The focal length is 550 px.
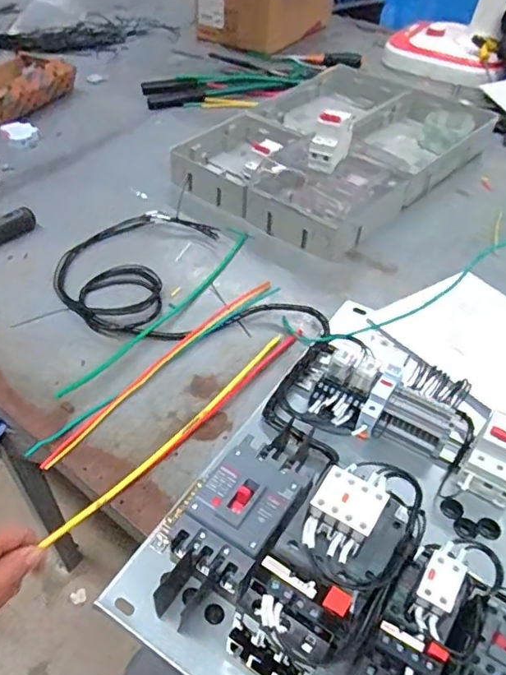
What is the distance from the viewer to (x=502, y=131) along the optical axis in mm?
1145

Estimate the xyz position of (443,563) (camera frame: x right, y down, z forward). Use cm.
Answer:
(13.6, 16.3, 39.5)

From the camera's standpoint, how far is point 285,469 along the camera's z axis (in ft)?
1.683

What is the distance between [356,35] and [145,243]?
100.5cm

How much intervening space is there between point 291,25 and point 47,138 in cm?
69.8

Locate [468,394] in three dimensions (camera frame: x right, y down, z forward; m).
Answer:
(0.241, 0.067, 0.641)

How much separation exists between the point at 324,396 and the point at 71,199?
1.939 feet

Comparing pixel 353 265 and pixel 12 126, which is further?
pixel 12 126

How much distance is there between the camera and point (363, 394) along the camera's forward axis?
604 mm

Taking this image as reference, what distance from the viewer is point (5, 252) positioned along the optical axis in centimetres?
82.5

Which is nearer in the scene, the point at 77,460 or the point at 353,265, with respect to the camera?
the point at 77,460

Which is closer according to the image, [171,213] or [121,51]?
[171,213]

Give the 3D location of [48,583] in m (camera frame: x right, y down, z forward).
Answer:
(-0.423, 0.509, 1.053)

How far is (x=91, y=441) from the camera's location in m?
0.587

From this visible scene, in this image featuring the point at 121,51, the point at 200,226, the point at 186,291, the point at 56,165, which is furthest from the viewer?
the point at 121,51

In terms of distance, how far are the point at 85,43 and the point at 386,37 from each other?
2.436 feet

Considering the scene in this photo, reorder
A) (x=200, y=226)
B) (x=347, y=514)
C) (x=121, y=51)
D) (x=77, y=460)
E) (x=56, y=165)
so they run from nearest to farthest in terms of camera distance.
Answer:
(x=347, y=514) < (x=77, y=460) < (x=200, y=226) < (x=56, y=165) < (x=121, y=51)

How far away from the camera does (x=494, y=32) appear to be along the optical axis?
1310 mm

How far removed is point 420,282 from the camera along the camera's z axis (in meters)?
0.840

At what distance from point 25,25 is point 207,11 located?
1.514 ft

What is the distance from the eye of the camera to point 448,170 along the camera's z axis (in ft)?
3.428

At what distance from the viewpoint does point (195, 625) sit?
1.479 feet
